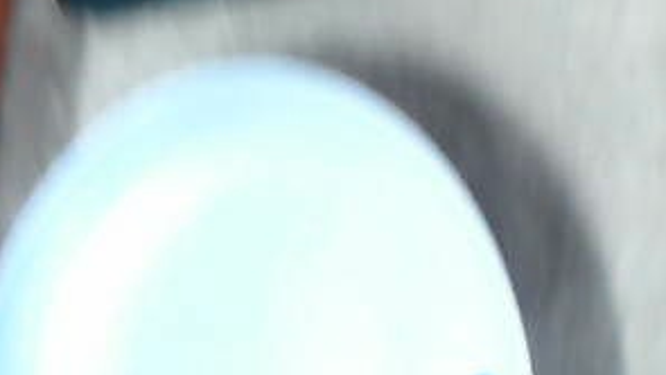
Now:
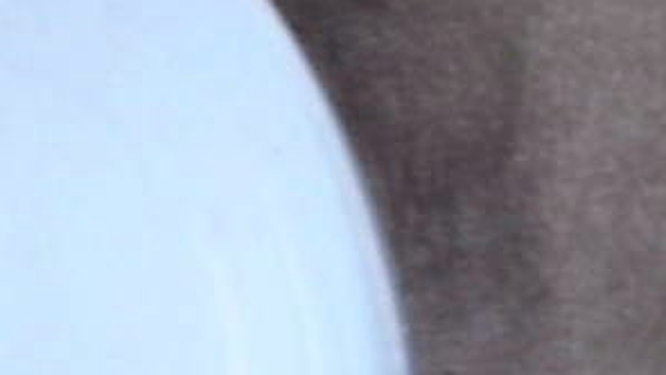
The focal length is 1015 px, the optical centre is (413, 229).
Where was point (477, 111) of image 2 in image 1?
[535, 254]
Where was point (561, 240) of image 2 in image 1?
[603, 362]
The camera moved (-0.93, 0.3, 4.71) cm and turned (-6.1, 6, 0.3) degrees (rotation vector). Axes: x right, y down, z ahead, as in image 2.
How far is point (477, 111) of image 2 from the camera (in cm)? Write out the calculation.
Same point in image 1: (535, 254)
Lens distortion: small
With the camera's turn undone = (535, 254) rotated by (6.1, -6, -0.3) degrees = (428, 145)
Shift in x = 428 − 477 = -49 px
Pixels from centre = 428 − 413 = 15 px
Depth = (focal length × move right − pixels from centre × move ahead) ÷ shift = (1015 × (-0.93) − 15 × 4.71) ÷ (-49) = (-943.95 − 70.65) ÷ (-49) = -1014.6 ÷ (-49) = 20.7 cm
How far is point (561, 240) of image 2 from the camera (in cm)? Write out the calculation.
Same point in image 1: (603, 362)
Lens distortion: small
With the camera's turn undone = (603, 362) rotated by (6.1, -6, -0.3) degrees = (494, 251)
Shift in x = 494 − 561 = -67 px
Pixels from centre = 494 − 413 = 81 px
Depth = (focal length × move right − pixels from centre × move ahead) ÷ shift = (1015 × (-0.93) − 81 × 4.71) ÷ (-67) = (-943.95 − 381.51) ÷ (-67) = -1325.46 ÷ (-67) = 19.8 cm
